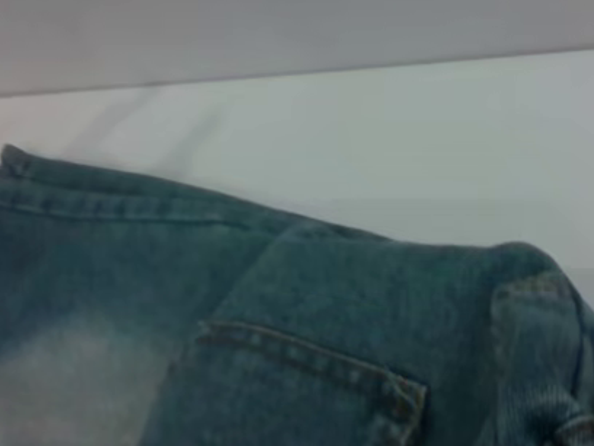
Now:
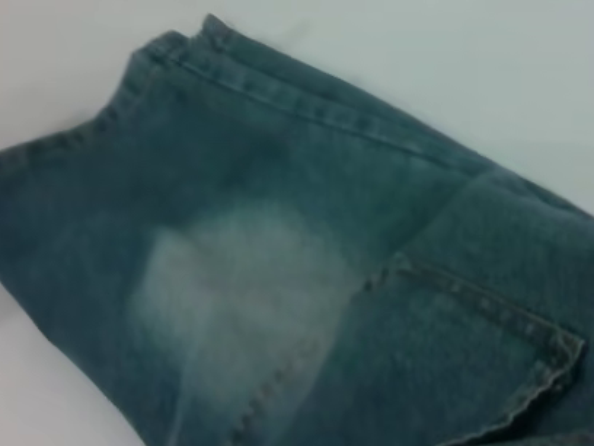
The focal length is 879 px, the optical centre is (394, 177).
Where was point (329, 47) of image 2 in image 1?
[135, 149]
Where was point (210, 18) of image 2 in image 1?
[8, 148]
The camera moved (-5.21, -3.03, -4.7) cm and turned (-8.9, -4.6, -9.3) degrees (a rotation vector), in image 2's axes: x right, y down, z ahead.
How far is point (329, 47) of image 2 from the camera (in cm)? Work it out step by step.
In image 1: (135, 149)
Lens distortion: small
Corrected for the turn = (135, 149) rotated by (8.9, 4.6, 9.3) degrees = (224, -23)
Disparity in x = 224 - 329 = -105 px
Pixels from centre = 224 - 394 = -170 px
Depth = (focal length * move right - pixels from centre * move ahead) / disparity = (879 * (-5.21) - (-170) * (-4.7)) / (-105) = (-4579.59 - 799) / (-105) = -5378.59 / (-105) = 51.2 cm
